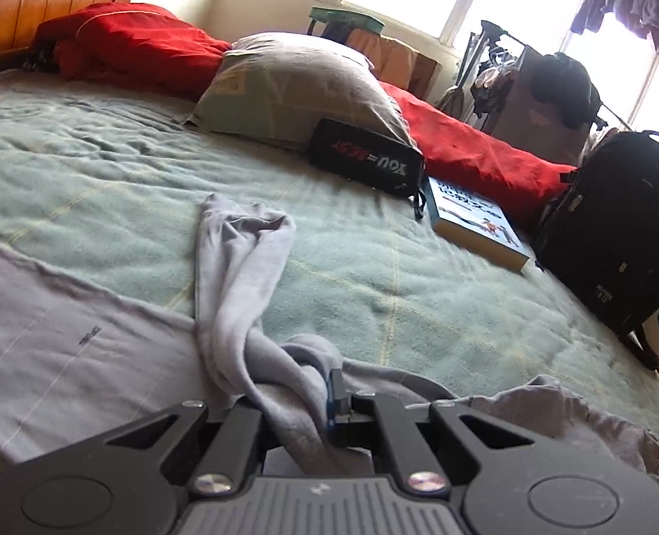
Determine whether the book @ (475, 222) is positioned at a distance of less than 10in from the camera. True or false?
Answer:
false
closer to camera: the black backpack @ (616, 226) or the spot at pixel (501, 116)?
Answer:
the black backpack @ (616, 226)
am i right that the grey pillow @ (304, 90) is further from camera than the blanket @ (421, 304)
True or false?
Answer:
true
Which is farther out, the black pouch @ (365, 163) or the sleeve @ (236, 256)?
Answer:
the black pouch
